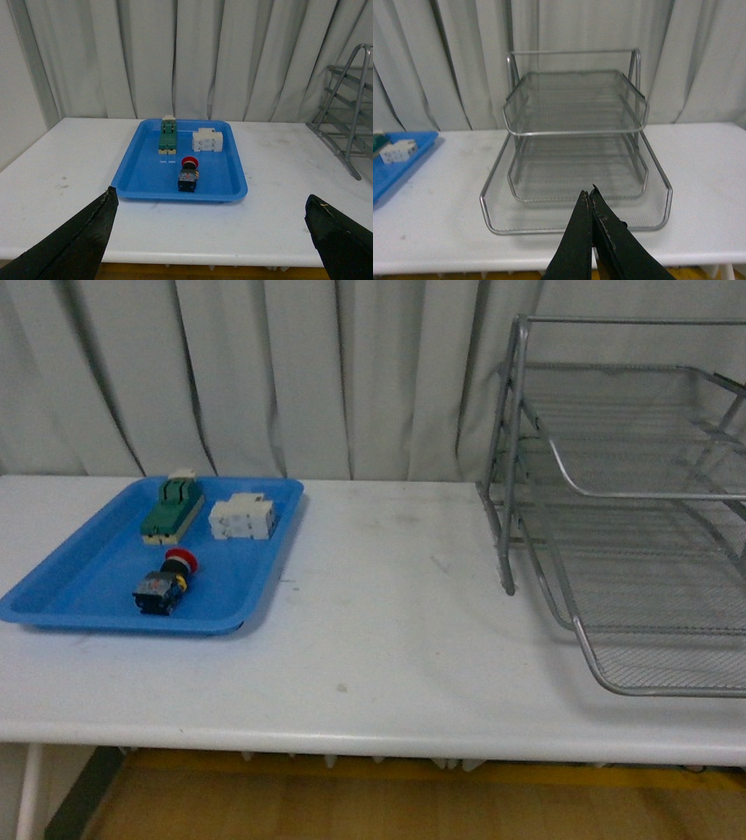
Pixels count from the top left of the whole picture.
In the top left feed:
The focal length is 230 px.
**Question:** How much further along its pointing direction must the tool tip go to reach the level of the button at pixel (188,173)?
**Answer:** 0.310 m or so.

